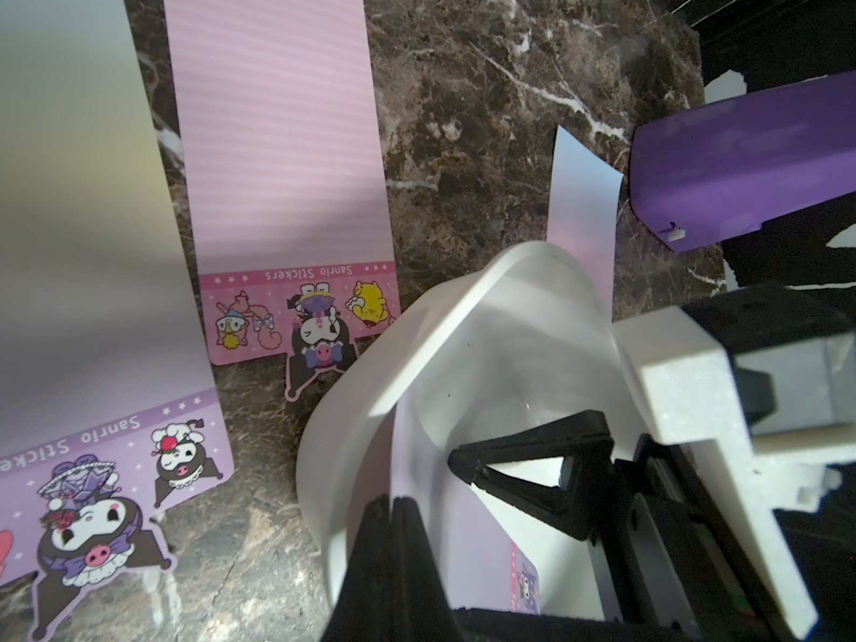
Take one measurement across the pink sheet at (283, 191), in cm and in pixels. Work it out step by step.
True size ≈ 9.4 cm
Endpoints: (189, 203), (384, 179)
Apparent size = √((384 − 189)² + (203 − 179)²) = 196 px
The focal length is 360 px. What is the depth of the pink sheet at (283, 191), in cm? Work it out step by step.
Distance = focal length × true size / apparent size = 360 × 9.4 / 196 = 17.3 cm
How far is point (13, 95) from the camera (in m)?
0.118
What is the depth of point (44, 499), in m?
0.116
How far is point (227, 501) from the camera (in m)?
0.144
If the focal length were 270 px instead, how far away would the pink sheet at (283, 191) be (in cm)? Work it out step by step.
Distance = focal length × true size / apparent size = 270 × 9.4 / 196 = 12.9 cm
